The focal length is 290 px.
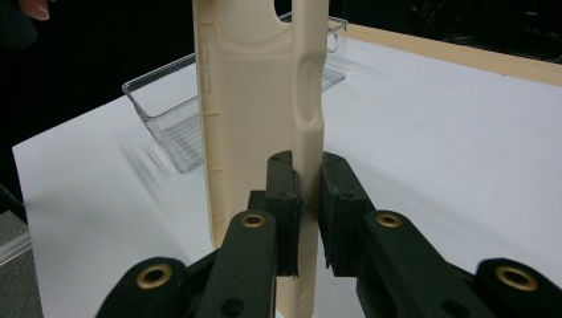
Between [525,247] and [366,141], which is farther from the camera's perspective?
[366,141]

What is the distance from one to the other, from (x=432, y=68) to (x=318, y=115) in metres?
0.36

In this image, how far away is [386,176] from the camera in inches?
10.07

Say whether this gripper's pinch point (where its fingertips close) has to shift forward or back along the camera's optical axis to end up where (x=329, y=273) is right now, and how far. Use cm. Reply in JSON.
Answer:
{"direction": "forward", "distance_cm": 8.9}

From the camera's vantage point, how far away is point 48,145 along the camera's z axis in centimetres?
38.3

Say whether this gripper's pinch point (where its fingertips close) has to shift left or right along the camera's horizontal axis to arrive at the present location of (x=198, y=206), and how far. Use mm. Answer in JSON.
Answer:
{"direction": "left", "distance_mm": 85}

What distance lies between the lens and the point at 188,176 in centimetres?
29.5

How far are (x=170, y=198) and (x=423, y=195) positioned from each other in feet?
0.75

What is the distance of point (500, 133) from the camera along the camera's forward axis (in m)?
0.27

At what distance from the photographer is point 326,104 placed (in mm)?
351

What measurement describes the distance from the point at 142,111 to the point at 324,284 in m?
0.21

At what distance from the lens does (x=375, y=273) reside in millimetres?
67

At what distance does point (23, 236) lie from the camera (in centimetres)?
116.5

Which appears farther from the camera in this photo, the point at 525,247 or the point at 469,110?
the point at 469,110

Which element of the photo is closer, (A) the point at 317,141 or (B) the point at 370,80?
(A) the point at 317,141

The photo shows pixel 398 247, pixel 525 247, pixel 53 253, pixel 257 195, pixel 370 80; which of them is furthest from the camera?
pixel 370 80

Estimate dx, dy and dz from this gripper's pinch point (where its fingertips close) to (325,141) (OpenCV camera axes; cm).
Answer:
(3.8, -2.5, 19.1)

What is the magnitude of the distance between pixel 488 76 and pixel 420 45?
0.492 ft

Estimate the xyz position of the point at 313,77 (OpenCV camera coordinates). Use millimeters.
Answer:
(10, -24, 85)

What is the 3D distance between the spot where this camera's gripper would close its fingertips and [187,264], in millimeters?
158

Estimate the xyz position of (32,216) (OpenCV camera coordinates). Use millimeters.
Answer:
(-251, 59, 289)

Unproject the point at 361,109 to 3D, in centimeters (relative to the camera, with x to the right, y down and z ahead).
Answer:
(9.3, -5.7, 33.3)

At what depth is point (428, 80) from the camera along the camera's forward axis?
0.36 metres

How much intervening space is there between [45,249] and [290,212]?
0.29 metres

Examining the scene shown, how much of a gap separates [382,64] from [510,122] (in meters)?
0.18

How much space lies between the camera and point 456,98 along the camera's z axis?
12.62 inches

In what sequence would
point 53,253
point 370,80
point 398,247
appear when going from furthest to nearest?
point 370,80
point 53,253
point 398,247
